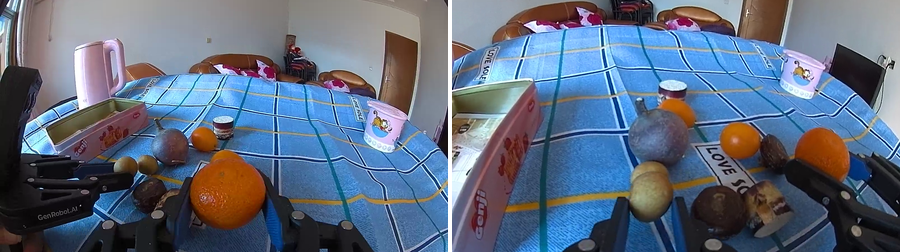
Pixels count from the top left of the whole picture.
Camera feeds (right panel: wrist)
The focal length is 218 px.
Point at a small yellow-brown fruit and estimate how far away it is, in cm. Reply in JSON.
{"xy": [650, 196], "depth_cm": 11.3}
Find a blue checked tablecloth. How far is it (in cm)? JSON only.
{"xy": [727, 73], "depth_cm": 39.1}
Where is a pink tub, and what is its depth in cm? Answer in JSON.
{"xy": [800, 78], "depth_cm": 35.0}
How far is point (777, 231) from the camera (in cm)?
13.5
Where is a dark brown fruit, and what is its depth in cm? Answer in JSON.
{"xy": [719, 209], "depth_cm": 12.4}
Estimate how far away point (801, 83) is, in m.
0.354
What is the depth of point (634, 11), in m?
3.287
